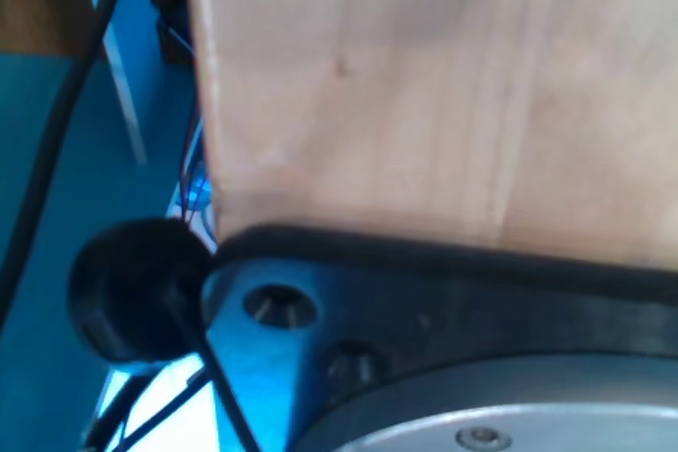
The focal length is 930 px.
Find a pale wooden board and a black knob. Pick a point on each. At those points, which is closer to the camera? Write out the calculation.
Pale wooden board: pixel (478, 0), depth: about 11.2 cm
Black knob: pixel (133, 289), depth: about 16.0 cm
Compare the depths: 11.2 < 16.0
Closer: pale wooden board
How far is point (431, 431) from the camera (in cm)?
14.6
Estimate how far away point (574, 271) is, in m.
0.143
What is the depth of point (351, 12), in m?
0.116
